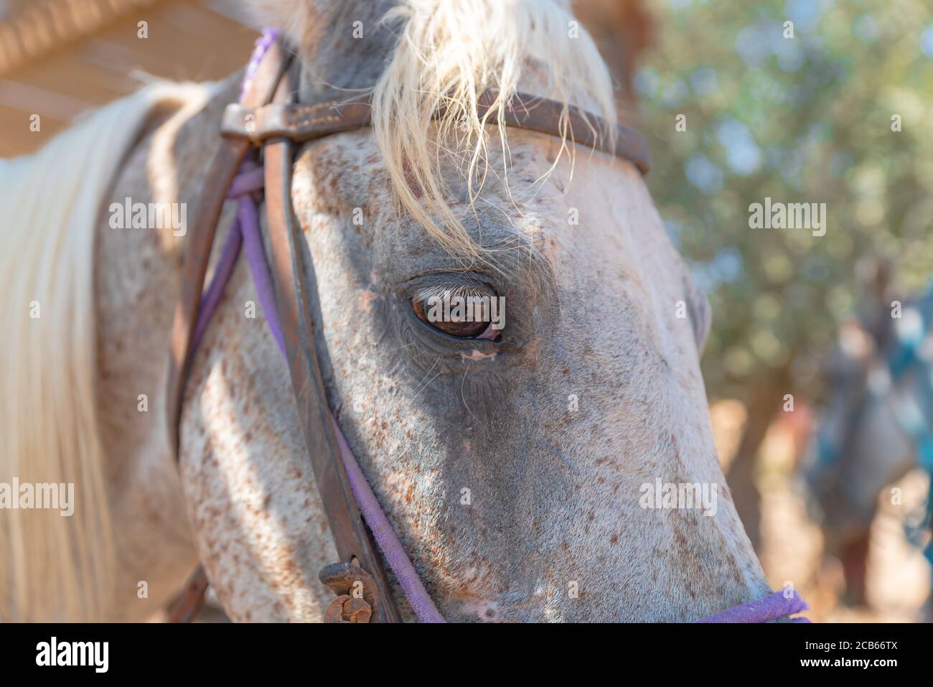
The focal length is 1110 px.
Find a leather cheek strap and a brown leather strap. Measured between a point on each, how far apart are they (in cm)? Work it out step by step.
Leather cheek strap: at (207, 235), depth ≈ 59.5 cm
Brown leather strap: at (308, 367), depth ≈ 53.6 cm
Offset across the image ≈ 9.4 cm
Depth offset = 59.5 - 53.6 = 5.9 cm
Straight-line distance = sqrt(offset across the image^2 + depth offset^2) = sqrt(9.4^2 + 5.9^2) = 11.1 cm
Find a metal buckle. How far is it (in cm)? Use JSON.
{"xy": [349, 592], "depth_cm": 51.9}
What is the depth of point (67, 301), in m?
0.643
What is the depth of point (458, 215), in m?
0.529
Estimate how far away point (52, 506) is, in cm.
63.3
